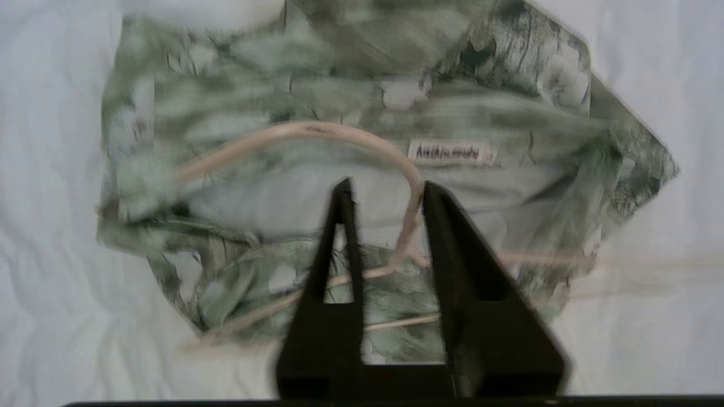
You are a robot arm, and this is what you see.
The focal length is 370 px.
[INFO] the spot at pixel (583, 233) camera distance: 26.7 centimetres
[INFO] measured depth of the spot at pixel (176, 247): 24.6 centimetres
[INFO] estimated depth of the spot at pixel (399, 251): 25.3 centimetres
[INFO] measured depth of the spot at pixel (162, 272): 26.0 centimetres
